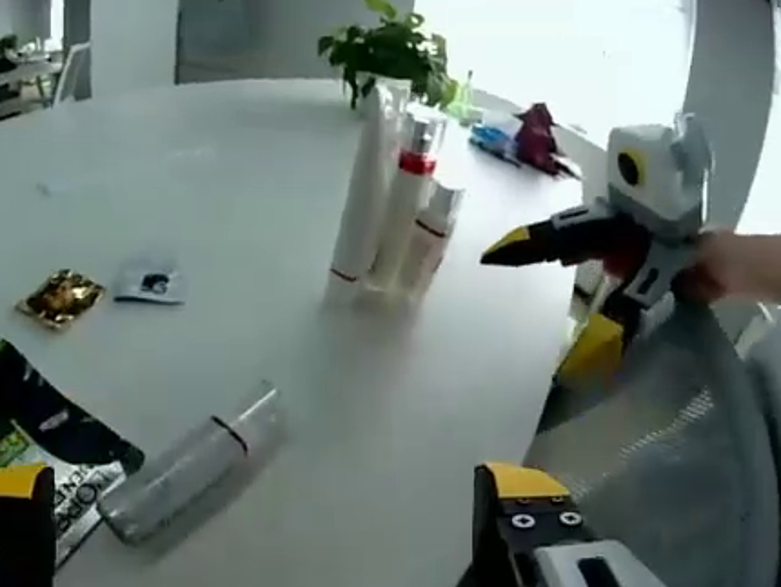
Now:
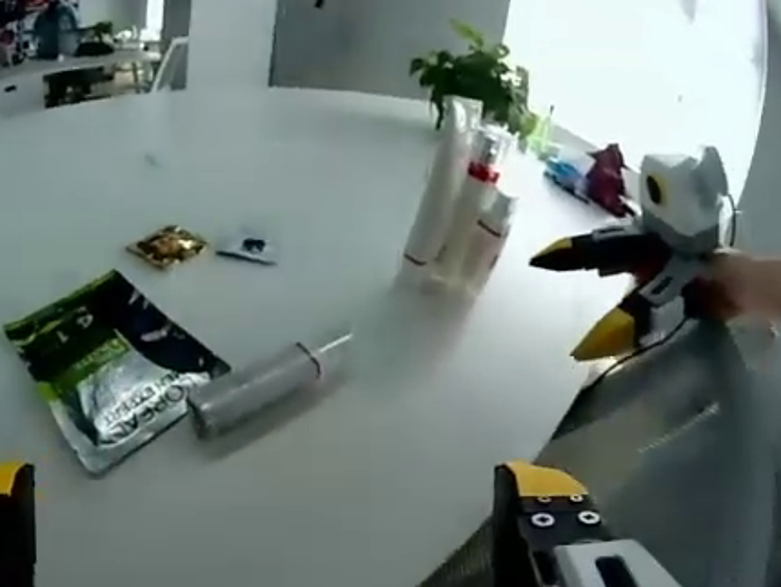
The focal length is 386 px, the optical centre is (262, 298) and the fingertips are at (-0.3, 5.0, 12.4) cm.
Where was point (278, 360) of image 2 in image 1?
[194, 441]
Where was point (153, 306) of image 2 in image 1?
[48, 383]
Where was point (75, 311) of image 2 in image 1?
out of view
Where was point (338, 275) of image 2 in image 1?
[257, 306]
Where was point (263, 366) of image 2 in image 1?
[177, 451]
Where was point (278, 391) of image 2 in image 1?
[203, 479]
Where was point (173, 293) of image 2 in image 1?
[70, 361]
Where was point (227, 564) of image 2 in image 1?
out of view
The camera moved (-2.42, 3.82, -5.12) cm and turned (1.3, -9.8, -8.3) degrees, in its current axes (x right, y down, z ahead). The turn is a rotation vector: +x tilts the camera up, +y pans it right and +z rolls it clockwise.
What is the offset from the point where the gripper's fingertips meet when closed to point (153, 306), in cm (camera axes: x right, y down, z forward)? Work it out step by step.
Same point in image 1: (48, 383)
Lens distortion: too large to triangulate
Depth ≈ 30.4 cm
Right of the camera ≈ -8.8 cm
Down from the camera ≈ 0.6 cm
Offset = (right, down, depth) − fingertips = (-8.8, 0.6, 30.4) − (-0.3, 5.0, 12.4) = (-8.5, -4.4, 18.0) cm
Between the fingers? no
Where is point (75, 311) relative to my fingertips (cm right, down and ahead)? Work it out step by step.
Same point in image 1: out of view, so can't triangulate
Depth ≈ 29.2 cm
Right of the camera ≈ -15.5 cm
Down from the camera ≈ 1.1 cm
Offset = (right, down, depth) − fingertips = (-15.5, 1.1, 29.2) − (-0.3, 5.0, 12.4) = (-15.2, -3.9, 16.8) cm
Between the fingers? no
